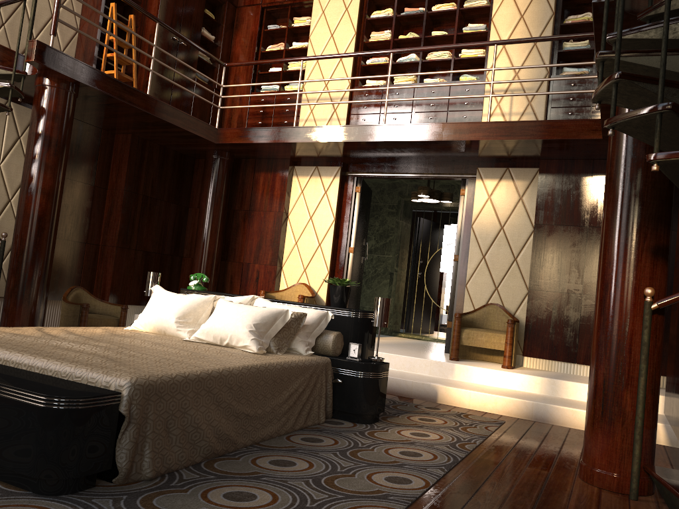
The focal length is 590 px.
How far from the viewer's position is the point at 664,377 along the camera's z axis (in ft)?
16.0

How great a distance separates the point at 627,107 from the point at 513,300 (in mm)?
3379

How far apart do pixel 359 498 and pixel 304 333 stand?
144cm

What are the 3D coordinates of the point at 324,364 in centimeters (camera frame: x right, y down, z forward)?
(-9, 63, 340)

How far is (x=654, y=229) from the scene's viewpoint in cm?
273

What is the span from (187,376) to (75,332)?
1.28 metres

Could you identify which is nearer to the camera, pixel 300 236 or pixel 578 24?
pixel 578 24

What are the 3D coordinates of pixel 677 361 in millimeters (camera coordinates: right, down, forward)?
(1665, 528, 2897)

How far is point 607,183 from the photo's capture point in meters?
2.91

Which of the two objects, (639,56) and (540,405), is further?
(540,405)

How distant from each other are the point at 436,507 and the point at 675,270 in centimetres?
215

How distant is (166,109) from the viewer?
560cm

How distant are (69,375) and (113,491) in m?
0.47

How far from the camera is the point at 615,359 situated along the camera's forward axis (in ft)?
8.97

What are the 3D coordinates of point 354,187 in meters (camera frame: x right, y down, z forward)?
(0.17, -0.75, 6.54)

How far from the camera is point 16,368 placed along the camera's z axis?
2272 mm

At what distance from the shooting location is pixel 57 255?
19.1 feet

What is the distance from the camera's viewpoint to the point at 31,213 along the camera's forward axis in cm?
459

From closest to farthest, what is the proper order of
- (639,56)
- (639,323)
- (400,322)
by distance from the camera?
(639,56)
(639,323)
(400,322)

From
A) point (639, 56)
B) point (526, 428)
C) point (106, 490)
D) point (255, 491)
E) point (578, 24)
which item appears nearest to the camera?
point (106, 490)

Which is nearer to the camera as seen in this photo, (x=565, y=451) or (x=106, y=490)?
(x=106, y=490)

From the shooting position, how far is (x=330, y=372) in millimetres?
3463

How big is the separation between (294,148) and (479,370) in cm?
291
